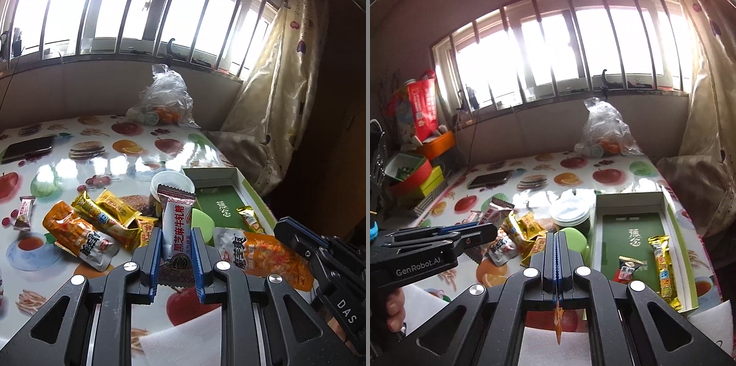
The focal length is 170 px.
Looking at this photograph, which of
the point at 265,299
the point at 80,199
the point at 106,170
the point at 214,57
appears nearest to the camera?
the point at 265,299

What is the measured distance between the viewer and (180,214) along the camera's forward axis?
122 millimetres

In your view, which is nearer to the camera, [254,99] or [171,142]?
[171,142]

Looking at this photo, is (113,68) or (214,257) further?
(113,68)

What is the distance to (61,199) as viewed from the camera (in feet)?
0.844

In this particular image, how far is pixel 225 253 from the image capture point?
16.2 cm

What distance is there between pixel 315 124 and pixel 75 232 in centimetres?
105.9

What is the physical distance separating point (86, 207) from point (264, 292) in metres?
0.263

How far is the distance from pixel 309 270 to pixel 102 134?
1.683 ft

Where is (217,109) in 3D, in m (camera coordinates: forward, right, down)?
(0.760, 0.166, -0.350)

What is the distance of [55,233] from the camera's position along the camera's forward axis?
19.3cm

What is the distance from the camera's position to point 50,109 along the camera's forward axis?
434mm

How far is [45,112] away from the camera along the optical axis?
0.429 metres

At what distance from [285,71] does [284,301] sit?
808mm

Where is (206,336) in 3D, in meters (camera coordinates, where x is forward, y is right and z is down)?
(0.161, 0.035, 0.201)

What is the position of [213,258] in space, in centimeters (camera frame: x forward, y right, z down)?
(8.6, 1.7, 4.1)

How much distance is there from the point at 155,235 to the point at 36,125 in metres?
0.597

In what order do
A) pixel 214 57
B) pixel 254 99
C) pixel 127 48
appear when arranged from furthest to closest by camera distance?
pixel 254 99
pixel 214 57
pixel 127 48

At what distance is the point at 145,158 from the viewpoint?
0.406 metres

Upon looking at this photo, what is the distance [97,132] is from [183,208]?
432mm

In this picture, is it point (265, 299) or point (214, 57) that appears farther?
point (214, 57)

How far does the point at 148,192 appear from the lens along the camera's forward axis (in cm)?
32.9

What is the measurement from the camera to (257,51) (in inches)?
24.03
